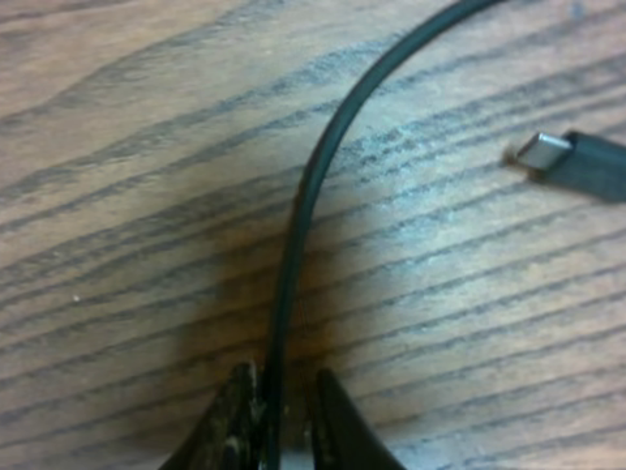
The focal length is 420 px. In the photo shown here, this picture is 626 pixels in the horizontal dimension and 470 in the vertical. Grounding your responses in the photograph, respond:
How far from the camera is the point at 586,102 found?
0.10 meters

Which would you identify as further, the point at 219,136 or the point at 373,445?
the point at 219,136

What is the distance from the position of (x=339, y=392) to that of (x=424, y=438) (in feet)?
0.12

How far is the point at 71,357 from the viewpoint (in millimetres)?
98

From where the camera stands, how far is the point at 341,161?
99 mm

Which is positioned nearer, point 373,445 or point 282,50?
point 373,445

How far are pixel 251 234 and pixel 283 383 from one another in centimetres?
3.6

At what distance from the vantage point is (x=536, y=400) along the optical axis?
0.333ft

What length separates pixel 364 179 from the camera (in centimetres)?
9.9

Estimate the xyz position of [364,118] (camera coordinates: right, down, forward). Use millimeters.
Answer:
(12, -27, 99)

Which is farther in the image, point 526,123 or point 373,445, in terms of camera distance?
point 526,123

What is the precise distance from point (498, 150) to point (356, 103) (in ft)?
0.12

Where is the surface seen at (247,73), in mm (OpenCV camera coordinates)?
(-15, -38, 98)

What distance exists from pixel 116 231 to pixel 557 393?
0.363 feet

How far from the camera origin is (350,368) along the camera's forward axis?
0.10 meters

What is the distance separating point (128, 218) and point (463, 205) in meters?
0.08

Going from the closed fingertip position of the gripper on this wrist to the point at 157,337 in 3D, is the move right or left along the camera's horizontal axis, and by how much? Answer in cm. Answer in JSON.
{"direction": "left", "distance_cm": 3.2}

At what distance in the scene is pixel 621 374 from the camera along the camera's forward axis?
10.2cm

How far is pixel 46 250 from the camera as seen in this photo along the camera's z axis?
0.319ft

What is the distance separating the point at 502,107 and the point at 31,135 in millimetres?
111

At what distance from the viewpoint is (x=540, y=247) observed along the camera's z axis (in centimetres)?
10.1

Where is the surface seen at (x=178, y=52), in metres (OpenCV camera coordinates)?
(-0.032, -0.043, 0.097)

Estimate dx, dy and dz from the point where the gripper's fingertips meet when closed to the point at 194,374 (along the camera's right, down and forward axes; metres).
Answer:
(-0.024, -0.002, 0.004)

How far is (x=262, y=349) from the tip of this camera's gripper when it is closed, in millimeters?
12
